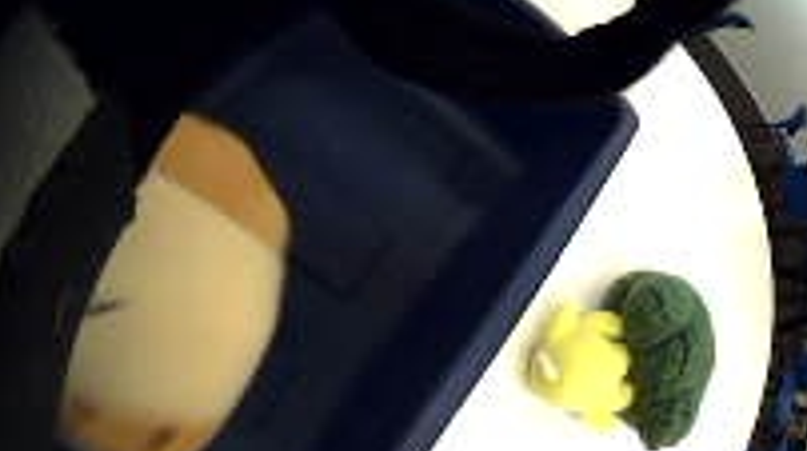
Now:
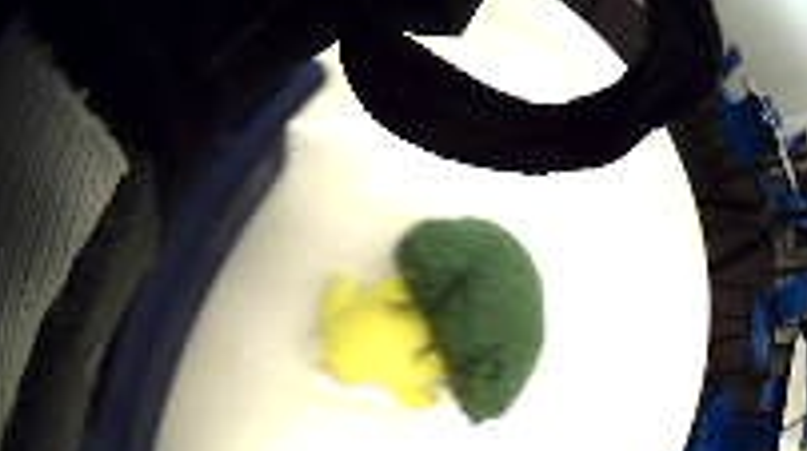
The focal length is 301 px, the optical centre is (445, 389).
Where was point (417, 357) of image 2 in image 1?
[621, 384]
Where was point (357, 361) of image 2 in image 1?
[577, 386]
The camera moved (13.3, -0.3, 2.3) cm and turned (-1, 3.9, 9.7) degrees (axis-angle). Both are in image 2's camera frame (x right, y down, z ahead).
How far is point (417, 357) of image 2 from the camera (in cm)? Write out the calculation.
In image 1: (621, 384)
Lens distortion: too large to triangulate
Depth ~ 19.1 cm
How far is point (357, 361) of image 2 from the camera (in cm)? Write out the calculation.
In image 1: (577, 386)
Lens distortion: small
With the camera's turn undone = (577, 386) rotated by (1, -3.9, -9.7) degrees = (551, 361)
Shift in x = 551 - 357 = 194 px
Pixels from centre = 551 - 445 = 106 px
Depth = (focal length * move right - pixels from centre * move ahead) / shift = (301 * 13.3 - 106 * 2.3) / 194 = (4003.3 - 243.8) / 194 = 3759.5 / 194 = 19.4 cm
